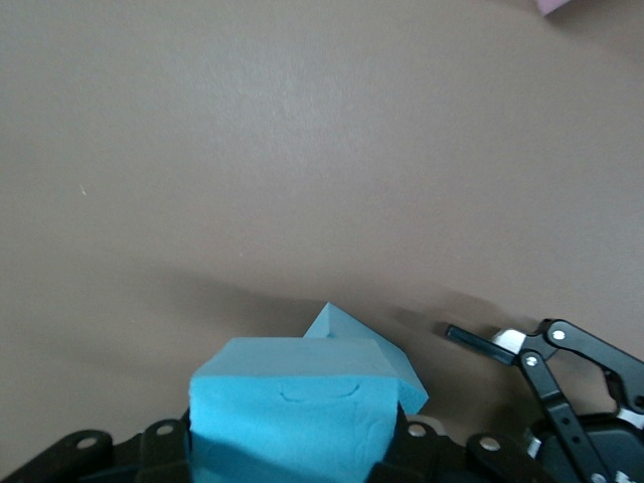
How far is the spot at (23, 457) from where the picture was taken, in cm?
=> Approx. 25.5 cm
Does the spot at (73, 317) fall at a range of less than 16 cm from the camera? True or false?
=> False
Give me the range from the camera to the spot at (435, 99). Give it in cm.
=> Approx. 23.3 cm
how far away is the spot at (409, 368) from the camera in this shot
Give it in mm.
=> Approx. 221 mm
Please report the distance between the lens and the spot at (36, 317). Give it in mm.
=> Approx. 245 mm
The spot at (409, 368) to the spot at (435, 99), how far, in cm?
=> Approx. 15.9 cm
